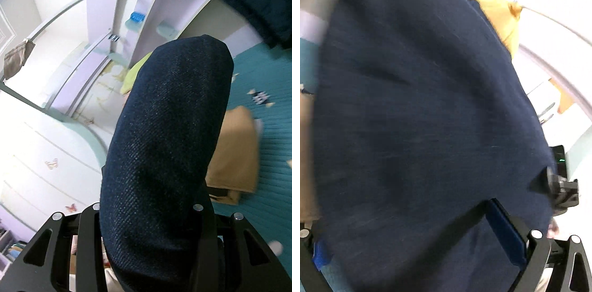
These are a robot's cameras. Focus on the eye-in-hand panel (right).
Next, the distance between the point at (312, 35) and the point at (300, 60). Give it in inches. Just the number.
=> 9.5
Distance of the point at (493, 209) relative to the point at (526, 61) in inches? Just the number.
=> 86.5
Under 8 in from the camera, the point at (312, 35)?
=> no
